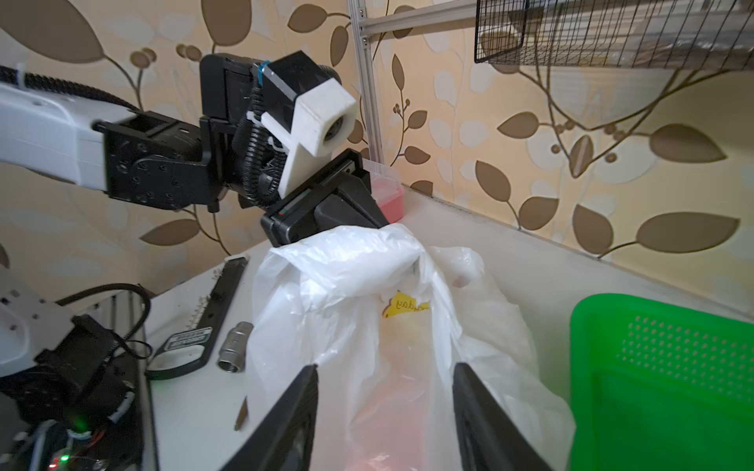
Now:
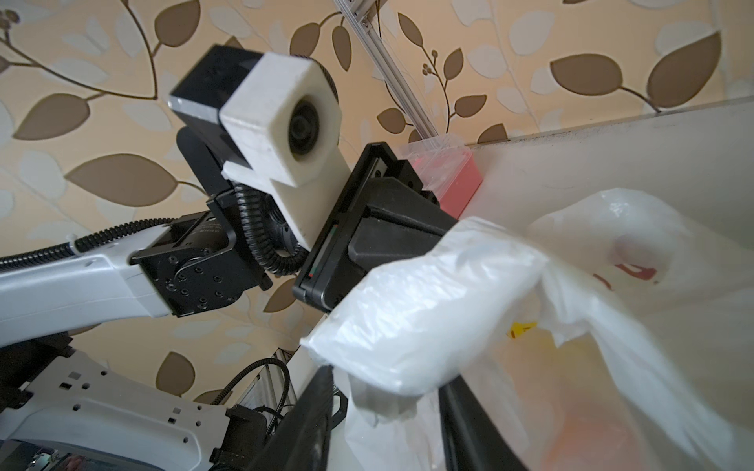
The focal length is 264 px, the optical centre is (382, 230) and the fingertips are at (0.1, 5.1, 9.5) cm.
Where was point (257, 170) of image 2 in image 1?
[293, 134]
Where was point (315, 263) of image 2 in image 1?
[287, 207]
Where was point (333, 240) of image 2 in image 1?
[305, 198]
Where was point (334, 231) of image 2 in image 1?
[307, 193]
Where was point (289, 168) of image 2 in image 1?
[318, 146]
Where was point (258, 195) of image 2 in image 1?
[267, 142]
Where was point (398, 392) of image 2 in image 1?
[330, 292]
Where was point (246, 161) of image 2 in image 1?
[290, 126]
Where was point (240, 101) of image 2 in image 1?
[311, 97]
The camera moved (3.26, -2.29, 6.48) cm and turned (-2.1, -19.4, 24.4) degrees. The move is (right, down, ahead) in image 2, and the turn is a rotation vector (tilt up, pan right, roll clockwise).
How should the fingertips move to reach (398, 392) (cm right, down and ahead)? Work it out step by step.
In image 1: (330, 292)
Lens distortion: small
Corrected for the turn = (330, 292) rotated by (2.1, 19.4, -24.4) degrees = (446, 279)
Disparity in y = 279 - 392 = -113 px
Pixels from centre = 279 - 230 = 49 px
Depth = (focal length × move down - pixels from centre × move ahead) / disparity = (264 × (-2.29) - 49 × 6.48) / (-113) = (-604.56 - 317.52) / (-113) = -922.08 / (-113) = 8.2 cm
Right of the camera ≈ 0.5 cm
Down from the camera ≈ 4.7 cm
Offset = (right, down, depth) - fingertips = (0.5, 4.7, 8.2) - (0.1, 5.1, 9.5) = (0.4, -0.4, -1.3) cm
Would closing now pinch that exact spot? yes
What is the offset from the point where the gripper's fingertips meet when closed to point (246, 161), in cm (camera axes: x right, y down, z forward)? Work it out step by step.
In image 1: (290, 126)
Lens distortion: small
Corrected for the turn = (290, 126) rotated by (2.1, 19.4, -24.4) degrees = (346, 150)
Disparity in x = 346 - 246 = 100 px
Pixels from centre = 346 - 382 = -36 px
Depth = (focal length × move right - pixels from centre × move ahead) / disparity = (264 × 3.26 - (-36) × 6.48) / 100 = (860.64 - (-233.28)) / 100 = 1093.92 / 100 = 10.9 cm
Right of the camera = (x - centre x) × depth / focal length = (246 - 382) × 10.9 / 264 = -5.6 cm
Down from the camera = (y - centre y) × depth / focal length = (161 - 230) × 10.9 / 264 = -2.8 cm
Offset = (right, down, depth) - fingertips = (-5.6, -2.8, 10.9) - (0.1, 5.1, 9.5) = (-5.7, -7.9, 1.4) cm
Would closing now pinch that exact spot? no
